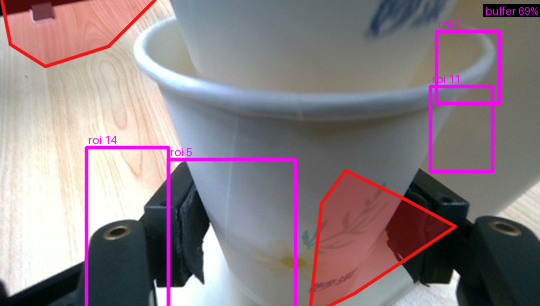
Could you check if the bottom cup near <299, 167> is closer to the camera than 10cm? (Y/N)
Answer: Y.
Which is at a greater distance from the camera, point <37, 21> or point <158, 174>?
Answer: Point <37, 21>.
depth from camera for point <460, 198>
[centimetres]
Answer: 6.8cm.
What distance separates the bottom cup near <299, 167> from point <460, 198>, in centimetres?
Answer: 4.9cm.
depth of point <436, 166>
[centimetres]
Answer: 8.3cm.
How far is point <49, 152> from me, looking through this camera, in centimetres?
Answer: 18.3cm.
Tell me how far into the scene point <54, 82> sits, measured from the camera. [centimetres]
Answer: 23.7cm.
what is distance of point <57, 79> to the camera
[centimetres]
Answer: 23.9cm.
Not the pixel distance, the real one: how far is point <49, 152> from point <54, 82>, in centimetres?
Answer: 9.0cm.
